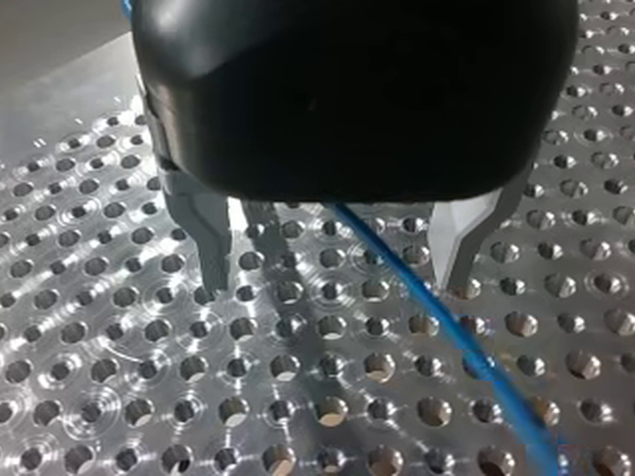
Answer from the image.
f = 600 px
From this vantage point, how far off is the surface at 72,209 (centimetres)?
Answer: 24 centimetres
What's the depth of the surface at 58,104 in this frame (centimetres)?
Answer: 29 centimetres
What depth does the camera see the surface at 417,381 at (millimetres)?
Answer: 175 millimetres
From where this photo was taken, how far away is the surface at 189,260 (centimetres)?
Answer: 21 centimetres
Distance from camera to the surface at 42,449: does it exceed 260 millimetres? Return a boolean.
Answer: False
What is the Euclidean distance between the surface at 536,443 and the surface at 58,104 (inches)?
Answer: 10 inches
